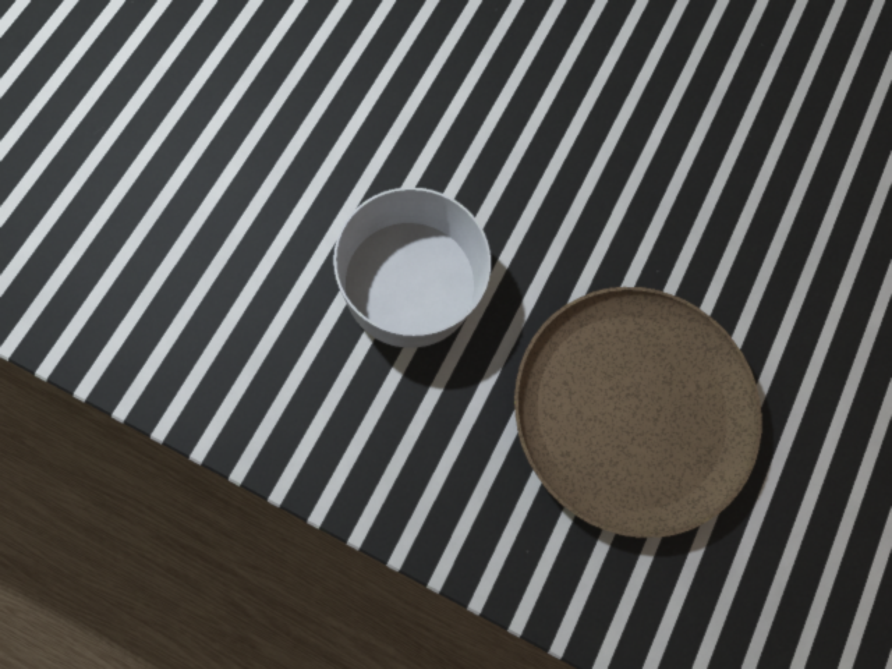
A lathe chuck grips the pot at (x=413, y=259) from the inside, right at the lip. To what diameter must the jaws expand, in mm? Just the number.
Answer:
106
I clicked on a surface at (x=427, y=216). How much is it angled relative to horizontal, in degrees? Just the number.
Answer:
84
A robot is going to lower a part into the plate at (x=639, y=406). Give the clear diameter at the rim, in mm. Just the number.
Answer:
178
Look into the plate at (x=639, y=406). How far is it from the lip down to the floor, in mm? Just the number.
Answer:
15
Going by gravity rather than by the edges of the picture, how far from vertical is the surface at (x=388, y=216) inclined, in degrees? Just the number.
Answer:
6
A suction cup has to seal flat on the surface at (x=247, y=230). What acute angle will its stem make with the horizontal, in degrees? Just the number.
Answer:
90
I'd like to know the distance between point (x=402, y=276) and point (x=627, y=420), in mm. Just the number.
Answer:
200
